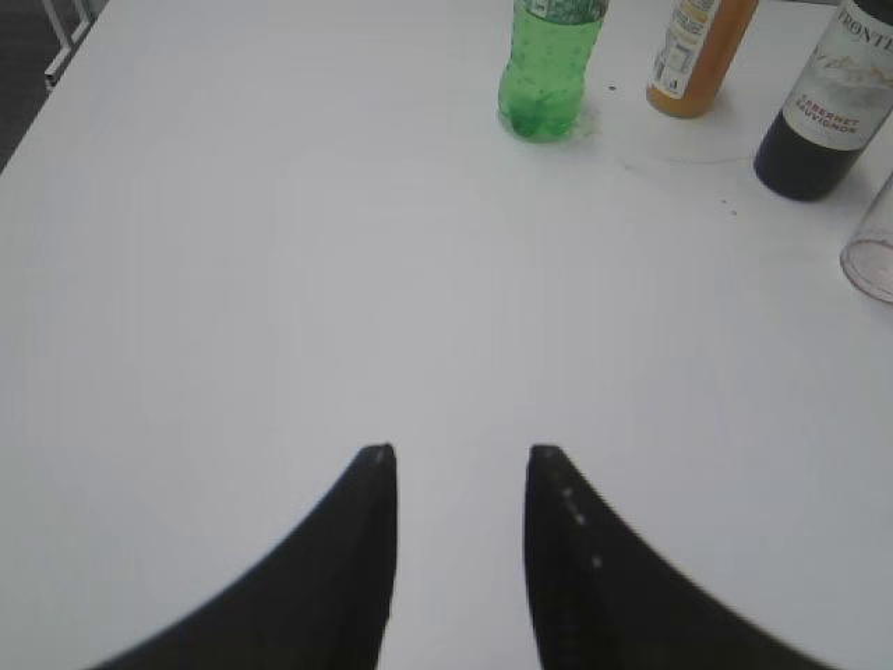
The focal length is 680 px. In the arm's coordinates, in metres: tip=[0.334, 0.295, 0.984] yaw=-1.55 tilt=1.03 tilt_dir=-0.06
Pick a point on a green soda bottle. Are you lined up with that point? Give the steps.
Green soda bottle: pixel (549, 70)
Where the gripper would land if it went straight down: below the image
Gap right in the image ~ 0.073 m
Gap up in the image ~ 0.340 m
Image right, in the arm's axes = (cos(yaw), sin(yaw)) = (cos(-1.55), sin(-1.55)) = (0.021, -1.000)
Image up, in the arm's axes = (-sin(yaw), cos(yaw)) = (1.000, 0.021)
Move = gap right * image right + gap up * image up = 0.073 * (0.021, -1.000) + 0.340 * (1.000, 0.021) = (0.342, -0.066) m
New position = tip + move = (0.334, 0.295) + (0.342, -0.066) = (0.676, 0.229) m
Length of the move = sqrt(0.342**2 + (-0.066)**2) = 0.348 m
Lined up (within 0.02 m)? 0.348 >= 0.02, so no
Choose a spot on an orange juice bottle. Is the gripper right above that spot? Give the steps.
Orange juice bottle: pixel (694, 56)
Where the gripper would land if it went straight down: below the image
Gap right in the image ~ 0.173 m
Gap up in the image ~ 0.370 m
Image right, in the arm's axes = (cos(yaw), sin(yaw)) = (cos(-1.55), sin(-1.55)) = (0.021, -1.000)
Image up, in the arm's axes = (-sin(yaw), cos(yaw)) = (1.000, 0.021)
Move = gap right * image right + gap up * image up = 0.173 * (0.021, -1.000) + 0.370 * (1.000, 0.021) = (0.374, -0.165) m
New position = tip + move = (0.334, 0.295) + (0.374, -0.165) = (0.708, 0.130) m
Length of the move = sqrt(0.374**2 + (-0.165)**2) = 0.409 m
Lined up (within 0.02 m)? 0.409 >= 0.02, so no
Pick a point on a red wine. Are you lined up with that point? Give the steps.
Red wine: pixel (826, 103)
Where the gripper would land if it went straight down: below the image
Gap right in the image ~ 0.223 m
Gap up in the image ~ 0.291 m
Image right, in the arm's axes = (cos(yaw), sin(yaw)) = (cos(-1.55), sin(-1.55)) = (0.021, -1.000)
Image up, in the arm's axes = (-sin(yaw), cos(yaw)) = (1.000, 0.021)
Move = gap right * image right + gap up * image up = 0.223 * (0.021, -1.000) + 0.291 * (1.000, 0.021) = (0.296, -0.217) m
New position = tip + move = (0.334, 0.295) + (0.296, -0.217) = (0.630, 0.078) m
Length of the move = sqrt(0.296**2 + (-0.217)**2) = 0.367 m
Lined up (within 0.02 m)? 0.367 >= 0.02, so no
